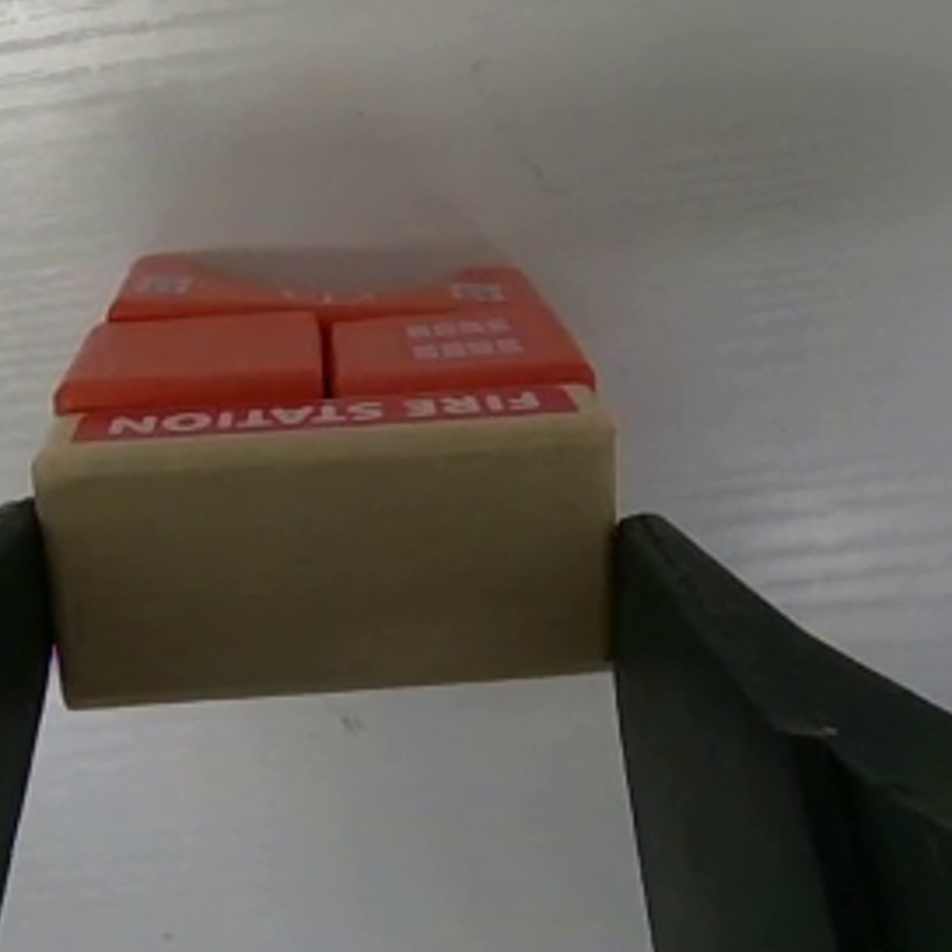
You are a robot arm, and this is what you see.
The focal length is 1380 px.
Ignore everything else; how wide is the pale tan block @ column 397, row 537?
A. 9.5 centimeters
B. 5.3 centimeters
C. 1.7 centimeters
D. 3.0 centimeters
D
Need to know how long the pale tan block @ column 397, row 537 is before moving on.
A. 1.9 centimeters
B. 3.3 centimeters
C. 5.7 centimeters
C
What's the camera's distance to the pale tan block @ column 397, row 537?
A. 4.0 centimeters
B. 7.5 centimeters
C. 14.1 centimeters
C
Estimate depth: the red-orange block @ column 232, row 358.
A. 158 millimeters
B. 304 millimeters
A
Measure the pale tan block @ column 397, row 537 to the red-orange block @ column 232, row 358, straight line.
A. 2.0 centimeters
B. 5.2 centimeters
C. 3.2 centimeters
C
